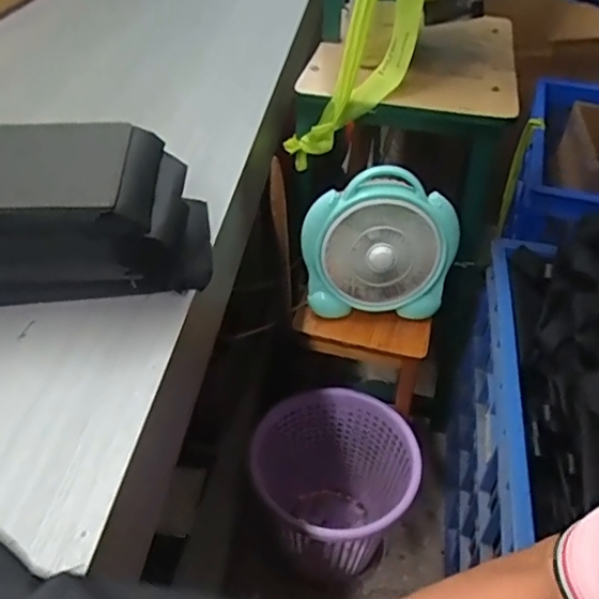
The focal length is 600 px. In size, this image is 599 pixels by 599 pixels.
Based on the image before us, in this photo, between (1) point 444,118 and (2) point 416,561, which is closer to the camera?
(1) point 444,118

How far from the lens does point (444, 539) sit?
45.11 inches

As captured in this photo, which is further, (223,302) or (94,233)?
(223,302)

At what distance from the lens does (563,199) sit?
1151mm

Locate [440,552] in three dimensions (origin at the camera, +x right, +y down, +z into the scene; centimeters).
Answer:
(26.4, 47.4, 112.4)

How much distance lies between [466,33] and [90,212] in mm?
810

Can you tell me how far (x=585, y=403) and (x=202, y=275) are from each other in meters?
0.481

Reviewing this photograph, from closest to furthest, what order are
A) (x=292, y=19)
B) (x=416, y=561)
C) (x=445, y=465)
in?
(x=416, y=561), (x=445, y=465), (x=292, y=19)

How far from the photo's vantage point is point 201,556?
912 mm

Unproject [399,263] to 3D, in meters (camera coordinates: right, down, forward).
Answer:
(0.156, -0.056, 0.936)

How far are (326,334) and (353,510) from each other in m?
0.404

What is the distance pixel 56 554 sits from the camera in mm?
391

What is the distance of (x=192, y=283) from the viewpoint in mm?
590

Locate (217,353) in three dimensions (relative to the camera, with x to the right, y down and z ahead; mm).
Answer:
(-140, 93, 1028)

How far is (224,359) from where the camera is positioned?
103.6 cm

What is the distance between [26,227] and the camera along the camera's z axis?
0.513 meters

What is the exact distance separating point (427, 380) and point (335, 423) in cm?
30.5

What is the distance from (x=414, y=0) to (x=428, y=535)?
93.5cm

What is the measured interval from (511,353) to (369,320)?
0.779 feet

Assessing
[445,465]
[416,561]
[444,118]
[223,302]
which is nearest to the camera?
[223,302]

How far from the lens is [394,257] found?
915mm

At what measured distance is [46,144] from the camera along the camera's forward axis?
0.572 metres
